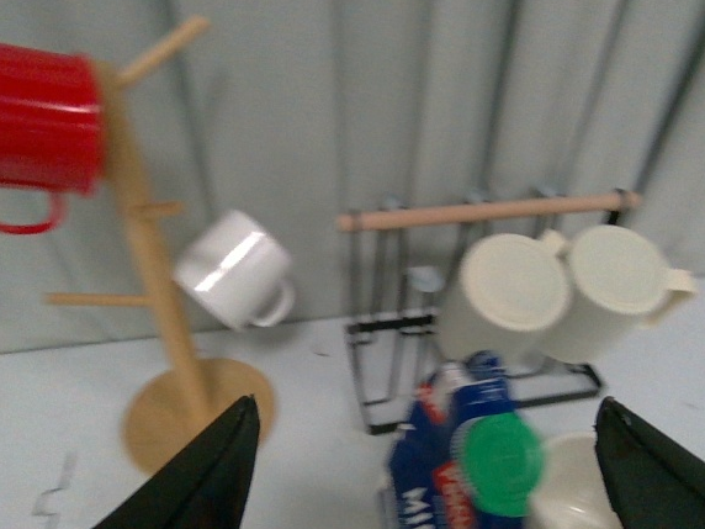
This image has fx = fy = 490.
Q1. how far is the small white mug located at [233, 273] from the red mug located at [33, 116] in real life
[mm] No need to be exact.
A1. 151 mm

Q2. How wide is the small white mug located at [233, 273] from the gripper's point of view? [mm] No need to be exact.
A2. 93 mm

Q3. Of the small white mug located at [233, 273] and the red mug located at [33, 116], which has the smaller depth?
A3. the red mug

